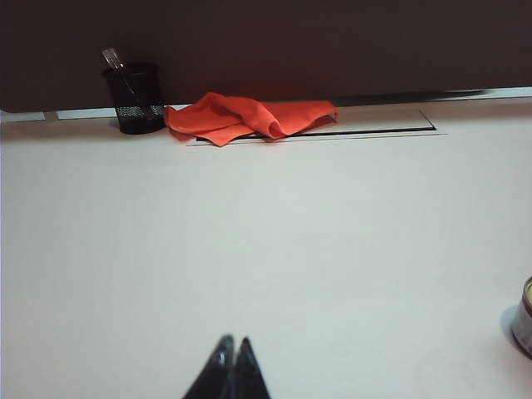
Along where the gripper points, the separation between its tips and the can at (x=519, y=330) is 12 centimeters.
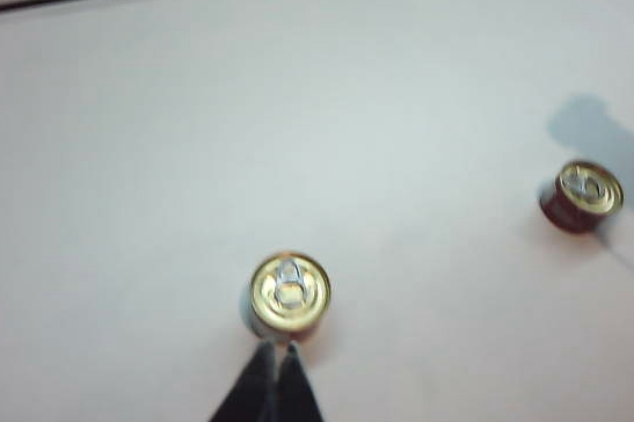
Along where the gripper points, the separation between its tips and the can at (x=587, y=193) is 30 centimeters.
